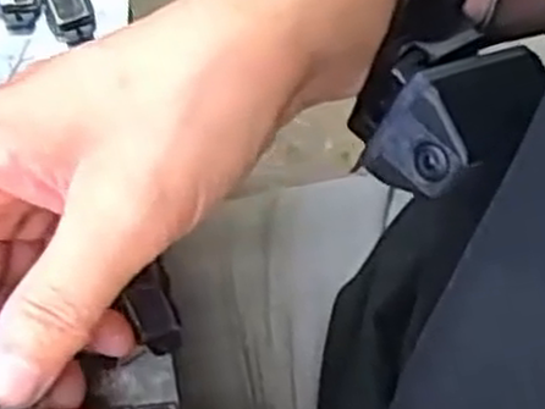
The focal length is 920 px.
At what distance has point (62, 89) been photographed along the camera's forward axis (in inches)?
8.86

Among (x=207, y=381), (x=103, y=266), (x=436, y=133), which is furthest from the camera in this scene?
(x=207, y=381)

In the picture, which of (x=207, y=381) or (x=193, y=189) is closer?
(x=193, y=189)

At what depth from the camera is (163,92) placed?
220 millimetres

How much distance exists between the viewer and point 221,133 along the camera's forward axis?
222mm

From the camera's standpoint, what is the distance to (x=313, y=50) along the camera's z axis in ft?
0.772

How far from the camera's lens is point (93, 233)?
219mm

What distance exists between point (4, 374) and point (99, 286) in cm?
3.3

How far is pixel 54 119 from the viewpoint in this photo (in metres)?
0.222

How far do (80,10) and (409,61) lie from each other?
0.425 ft

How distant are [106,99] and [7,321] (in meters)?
0.060

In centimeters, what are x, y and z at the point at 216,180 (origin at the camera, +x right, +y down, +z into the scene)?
(-1.4, -0.6, 22.5)

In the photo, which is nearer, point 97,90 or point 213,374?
point 97,90

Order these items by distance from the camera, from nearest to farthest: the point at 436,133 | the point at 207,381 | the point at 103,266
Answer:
the point at 103,266 → the point at 436,133 → the point at 207,381

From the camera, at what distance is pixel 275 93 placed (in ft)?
0.753

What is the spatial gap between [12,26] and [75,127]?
0.411 feet

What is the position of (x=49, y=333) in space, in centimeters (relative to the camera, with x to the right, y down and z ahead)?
(-5.5, 3.2, 22.3)

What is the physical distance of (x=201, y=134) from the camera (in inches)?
8.63

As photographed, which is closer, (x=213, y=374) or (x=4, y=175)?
(x=4, y=175)

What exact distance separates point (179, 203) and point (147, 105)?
0.024 metres

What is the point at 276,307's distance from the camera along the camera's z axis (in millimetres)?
444

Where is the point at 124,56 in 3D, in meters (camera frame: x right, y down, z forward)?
(-0.036, -0.036, 0.226)
